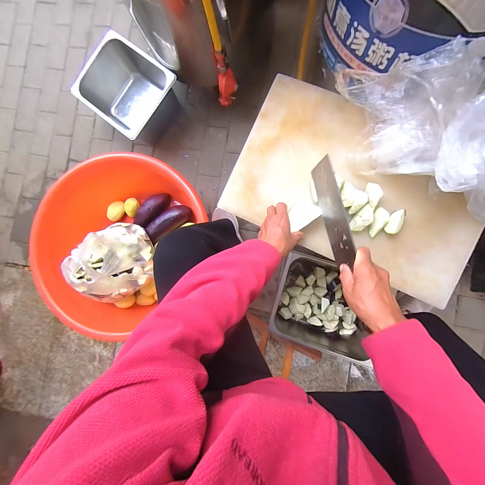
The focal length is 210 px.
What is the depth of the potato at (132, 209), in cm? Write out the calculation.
Opposite edges: (131, 197), (131, 218)
Actual size: about 8.3 cm
Apparent size = 218 - 197 = 21 px
Depth = focal length * actual size / apparent size = 210 * 8.3 / 21 = 83.0 cm
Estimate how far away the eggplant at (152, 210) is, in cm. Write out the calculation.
Opposite edges: (134, 223), (168, 193)
Actual size: about 17.7 cm
Apparent size = sqrt((168 - 134)^2 + (223 - 193)^2) = 45 px
Depth = focal length * actual size / apparent size = 210 * 17.7 / 45 = 82.6 cm
